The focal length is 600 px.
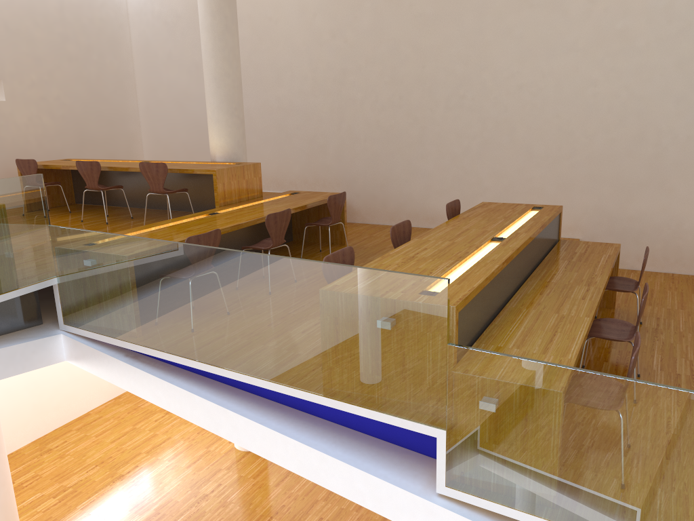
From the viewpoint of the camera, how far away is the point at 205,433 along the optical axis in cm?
866

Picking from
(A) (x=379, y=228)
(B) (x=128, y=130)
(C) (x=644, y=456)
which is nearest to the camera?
(C) (x=644, y=456)

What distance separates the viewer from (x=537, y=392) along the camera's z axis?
104 inches

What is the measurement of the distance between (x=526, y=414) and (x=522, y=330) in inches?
31.9

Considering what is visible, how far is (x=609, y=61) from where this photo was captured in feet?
21.0

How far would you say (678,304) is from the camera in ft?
18.4

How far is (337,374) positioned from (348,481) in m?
0.61

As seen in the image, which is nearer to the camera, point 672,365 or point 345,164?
point 672,365

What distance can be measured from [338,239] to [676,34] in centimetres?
409

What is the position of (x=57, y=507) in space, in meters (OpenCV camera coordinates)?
(-3.42, 2.92, 7.11)

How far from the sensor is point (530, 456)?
274 cm

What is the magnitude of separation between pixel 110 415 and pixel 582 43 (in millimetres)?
8250

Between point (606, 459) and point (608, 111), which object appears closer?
point (606, 459)

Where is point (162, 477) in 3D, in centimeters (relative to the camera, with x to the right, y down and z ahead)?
(-235, 276, 765)

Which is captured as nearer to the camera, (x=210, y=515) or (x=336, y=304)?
(x=336, y=304)

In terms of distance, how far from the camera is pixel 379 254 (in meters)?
6.52

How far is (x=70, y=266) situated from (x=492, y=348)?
3066mm

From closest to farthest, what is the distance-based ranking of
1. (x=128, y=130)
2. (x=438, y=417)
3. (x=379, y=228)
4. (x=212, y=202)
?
(x=438, y=417) → (x=212, y=202) → (x=379, y=228) → (x=128, y=130)

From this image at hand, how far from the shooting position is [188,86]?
30.0ft

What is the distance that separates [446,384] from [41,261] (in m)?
3.16

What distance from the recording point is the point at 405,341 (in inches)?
117

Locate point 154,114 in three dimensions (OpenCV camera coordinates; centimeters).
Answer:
(-306, -233, 958)

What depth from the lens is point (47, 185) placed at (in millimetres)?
7246
